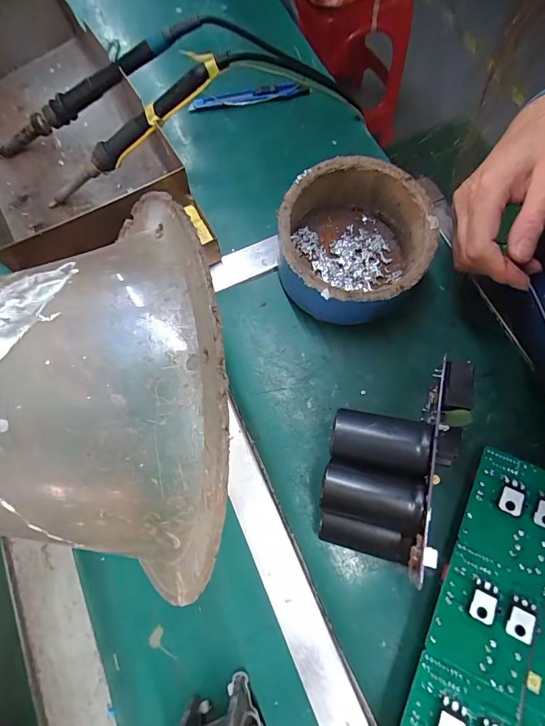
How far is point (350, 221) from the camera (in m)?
0.28
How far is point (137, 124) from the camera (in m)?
0.31
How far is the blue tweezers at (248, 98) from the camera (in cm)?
39.7
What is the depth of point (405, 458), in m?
0.23
